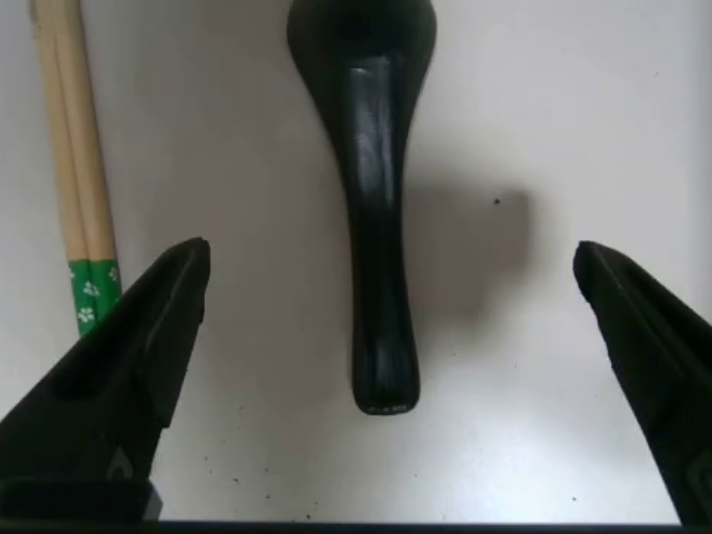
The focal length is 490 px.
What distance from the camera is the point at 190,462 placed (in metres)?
0.169

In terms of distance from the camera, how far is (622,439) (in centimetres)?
17.0

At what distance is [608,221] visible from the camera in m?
0.166

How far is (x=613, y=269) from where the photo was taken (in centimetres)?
10.9

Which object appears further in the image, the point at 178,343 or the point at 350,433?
the point at 350,433

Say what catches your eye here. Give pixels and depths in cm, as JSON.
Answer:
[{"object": "glossy black spoon", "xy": [374, 208], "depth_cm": 15.2}]

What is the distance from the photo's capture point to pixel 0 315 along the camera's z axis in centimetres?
16.3

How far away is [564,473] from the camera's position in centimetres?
17.1

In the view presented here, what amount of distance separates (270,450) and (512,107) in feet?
0.473

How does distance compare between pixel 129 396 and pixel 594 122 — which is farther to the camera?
pixel 594 122

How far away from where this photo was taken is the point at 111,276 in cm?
15.9

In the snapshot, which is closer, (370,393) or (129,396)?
(129,396)

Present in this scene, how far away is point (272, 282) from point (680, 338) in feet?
0.389

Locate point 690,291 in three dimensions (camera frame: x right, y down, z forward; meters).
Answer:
(0.117, 0.009, 0.168)

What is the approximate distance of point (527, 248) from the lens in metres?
0.166

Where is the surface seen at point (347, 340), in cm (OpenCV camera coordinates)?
(-0.3, 2.5, 16.8)

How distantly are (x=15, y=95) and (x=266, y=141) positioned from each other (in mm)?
84

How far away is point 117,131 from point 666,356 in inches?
6.59
